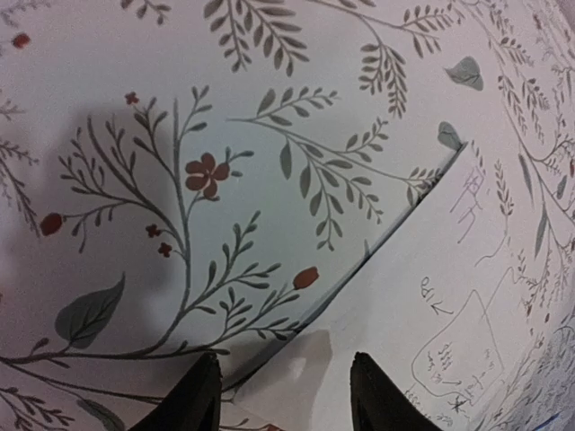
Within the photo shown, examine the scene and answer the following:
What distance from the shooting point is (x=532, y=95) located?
0.15 m

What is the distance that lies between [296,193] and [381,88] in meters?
0.05

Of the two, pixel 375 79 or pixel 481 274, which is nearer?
pixel 375 79

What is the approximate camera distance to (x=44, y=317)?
74 mm

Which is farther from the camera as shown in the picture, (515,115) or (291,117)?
(515,115)

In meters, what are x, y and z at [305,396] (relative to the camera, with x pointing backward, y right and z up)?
(-0.109, 0.009, -0.076)

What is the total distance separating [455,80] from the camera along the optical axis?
4.73 inches

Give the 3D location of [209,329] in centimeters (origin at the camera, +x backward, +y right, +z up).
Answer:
(-9.4, -2.5, -3.9)

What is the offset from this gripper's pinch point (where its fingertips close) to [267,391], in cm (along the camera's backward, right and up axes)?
(-1.0, -0.7, -1.6)

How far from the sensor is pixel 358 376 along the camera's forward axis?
0.287 feet

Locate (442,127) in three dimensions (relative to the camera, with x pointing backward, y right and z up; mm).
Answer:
(-119, 69, 36)

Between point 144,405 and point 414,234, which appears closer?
point 144,405

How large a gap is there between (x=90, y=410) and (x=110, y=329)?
39 millimetres

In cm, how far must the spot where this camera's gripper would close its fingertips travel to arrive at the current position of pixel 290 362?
1.3

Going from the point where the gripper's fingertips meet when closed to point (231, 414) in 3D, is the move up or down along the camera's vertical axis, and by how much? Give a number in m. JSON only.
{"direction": "down", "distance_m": 0.026}

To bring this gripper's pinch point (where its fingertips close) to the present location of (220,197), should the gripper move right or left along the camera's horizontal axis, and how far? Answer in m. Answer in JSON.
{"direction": "left", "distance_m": 0.020}

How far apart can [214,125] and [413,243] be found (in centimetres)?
8.9

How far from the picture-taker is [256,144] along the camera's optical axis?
0.306ft

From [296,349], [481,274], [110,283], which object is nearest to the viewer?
[110,283]

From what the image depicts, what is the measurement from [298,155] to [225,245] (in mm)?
37

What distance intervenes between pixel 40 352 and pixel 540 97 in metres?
0.30

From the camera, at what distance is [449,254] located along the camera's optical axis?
0.418 ft

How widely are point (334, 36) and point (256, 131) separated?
4.8 cm

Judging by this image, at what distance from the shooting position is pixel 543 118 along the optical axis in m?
0.16

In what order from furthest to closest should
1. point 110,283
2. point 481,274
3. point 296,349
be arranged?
point 481,274 > point 296,349 > point 110,283

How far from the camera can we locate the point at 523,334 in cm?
17.4

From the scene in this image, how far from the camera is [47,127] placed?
0.07 metres
